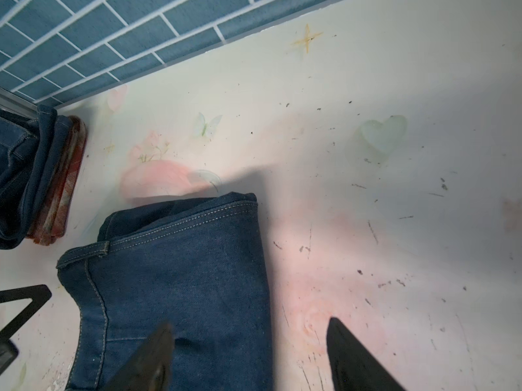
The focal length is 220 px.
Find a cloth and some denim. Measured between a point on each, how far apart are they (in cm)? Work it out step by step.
Cloth: pixel (48, 228), depth ≈ 36.1 cm
Denim: pixel (174, 264), depth ≈ 19.4 cm
Difference across the image ≈ 26.2 cm
Depth difference = 36.1 - 19.4 = 16.7 cm
Total distance = √(difference across the image² + depth difference²) = √(26.2² + 16.7²) = 31.1 cm
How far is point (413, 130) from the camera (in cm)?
18.0
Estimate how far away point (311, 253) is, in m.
0.192
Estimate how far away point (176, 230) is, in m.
0.188
